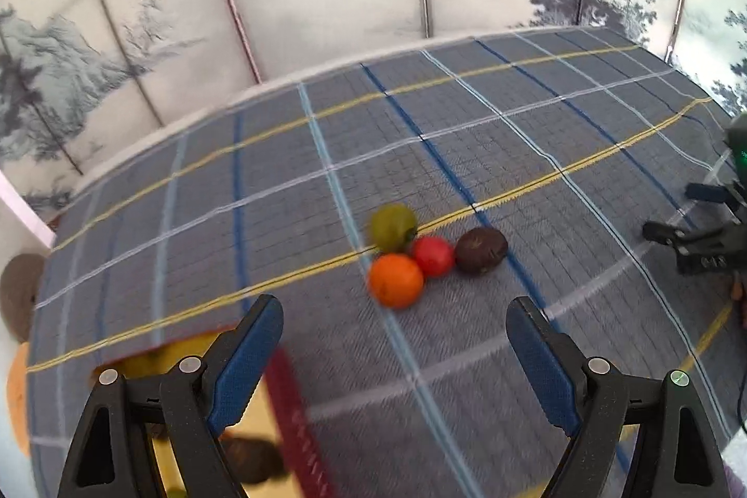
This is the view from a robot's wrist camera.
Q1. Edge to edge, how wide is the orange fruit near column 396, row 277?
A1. 1.5 inches

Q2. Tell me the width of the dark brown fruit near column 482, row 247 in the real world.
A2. 1.5 inches

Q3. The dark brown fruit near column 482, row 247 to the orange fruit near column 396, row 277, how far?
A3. 2.5 inches

